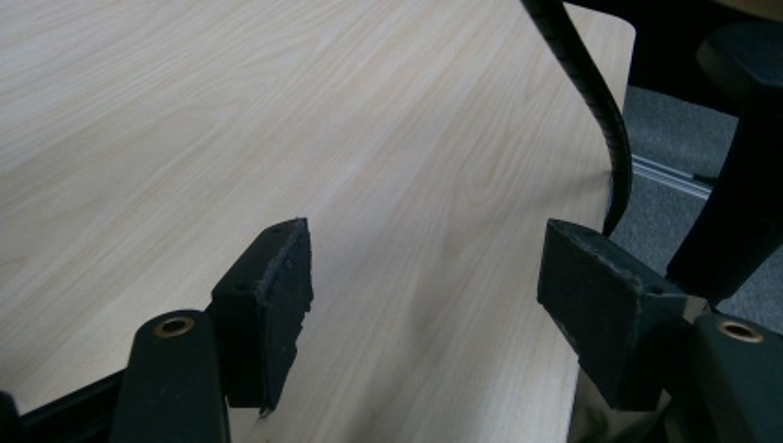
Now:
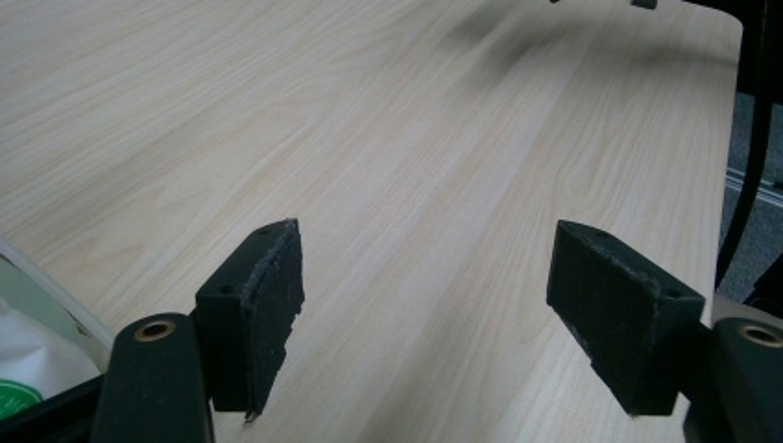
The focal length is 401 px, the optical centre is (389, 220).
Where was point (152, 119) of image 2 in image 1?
[46, 126]
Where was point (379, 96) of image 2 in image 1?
[290, 99]
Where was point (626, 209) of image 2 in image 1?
[522, 199]
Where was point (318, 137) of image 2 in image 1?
[225, 140]
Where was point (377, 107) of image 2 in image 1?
[288, 110]
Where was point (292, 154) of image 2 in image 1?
[197, 158]
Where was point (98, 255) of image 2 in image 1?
out of view
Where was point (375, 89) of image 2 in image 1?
[287, 92]
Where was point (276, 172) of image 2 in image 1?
[178, 177]
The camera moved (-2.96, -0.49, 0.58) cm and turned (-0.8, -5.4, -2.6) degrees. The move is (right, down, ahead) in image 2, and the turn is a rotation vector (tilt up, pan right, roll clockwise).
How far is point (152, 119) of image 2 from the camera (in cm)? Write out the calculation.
Match in image 1: (46, 126)
Lens distortion: small
With the camera's turn undone = (46, 126) rotated by (0.8, 5.4, 2.6) degrees = (110, 113)
Disparity in x = 110 − 152 = -42 px
Pixels from centre = 110 − 389 = -279 px
Depth = (focal length × move right − pixels from centre × move ahead) / disparity = (401 × (-2.96) − (-279) × 0.58) / (-42) = (-1186.96 − (-161.82)) / (-42) = -1025.14 / (-42) = 24.4 cm
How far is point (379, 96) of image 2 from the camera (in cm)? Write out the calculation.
Match in image 1: (290, 99)
Lens distortion: small
With the camera's turn undone = (290, 99) rotated by (0.8, 5.4, 2.6) degrees = (335, 92)
Disparity in x = 335 − 379 = -44 px
Pixels from centre = 335 − 389 = -54 px
Depth = (focal length × move right − pixels from centre × move ahead) / disparity = (401 × (-2.96) − (-54) × 0.58) / (-44) = (-1186.96 − (-31.32)) / (-44) = -1155.64 / (-44) = 26.3 cm
